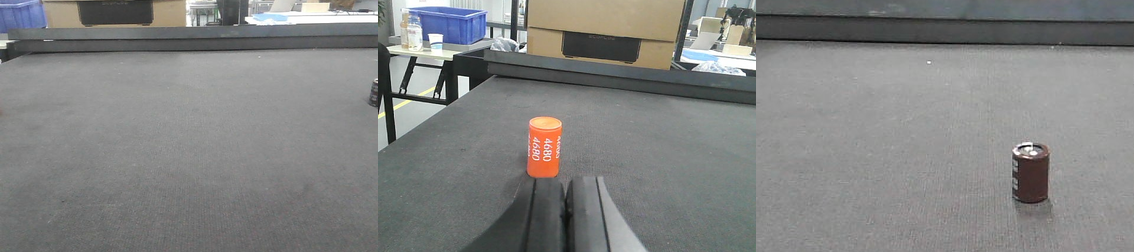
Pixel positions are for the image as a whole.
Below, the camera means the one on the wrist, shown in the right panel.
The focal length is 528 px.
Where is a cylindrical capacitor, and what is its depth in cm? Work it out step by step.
Pixel: (1031, 173)
Edges: (1031, 142), (1031, 204)
Apparent span = 204 - 142 = 62 px
True span ≈ 5.1 cm
Distance from the camera = focal length · true span / apparent span = 528 · 5.1 / 62 = 43.4 cm
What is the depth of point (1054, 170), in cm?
48.6
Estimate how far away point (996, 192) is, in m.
0.448
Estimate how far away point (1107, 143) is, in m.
0.537
